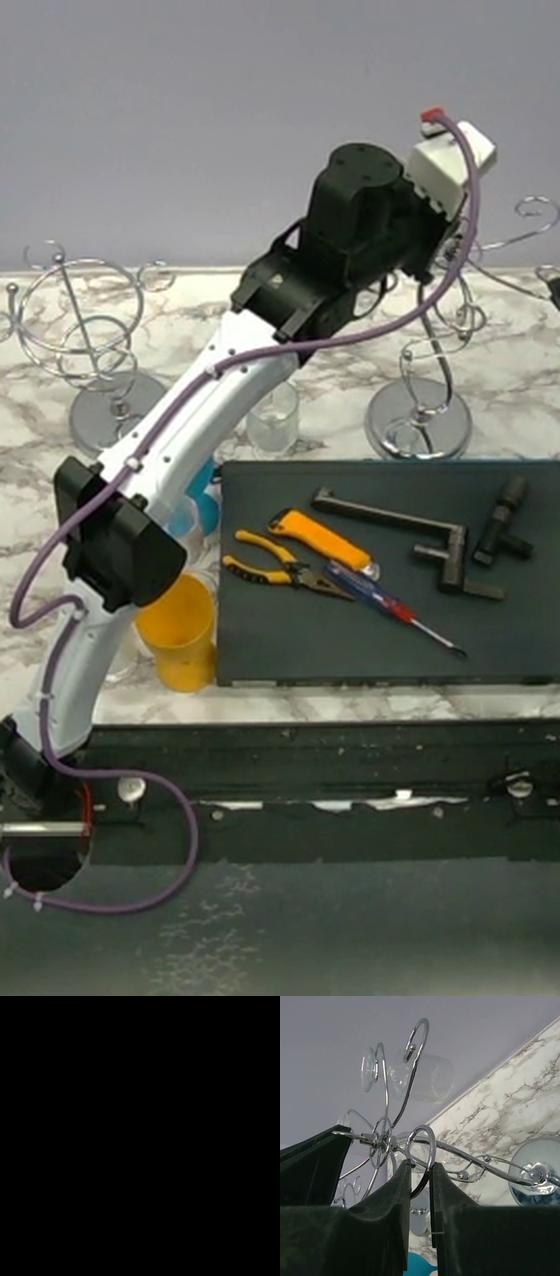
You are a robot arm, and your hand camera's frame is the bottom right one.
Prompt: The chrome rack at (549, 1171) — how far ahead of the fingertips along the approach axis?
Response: ~134 mm

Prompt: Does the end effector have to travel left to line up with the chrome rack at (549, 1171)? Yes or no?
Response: No

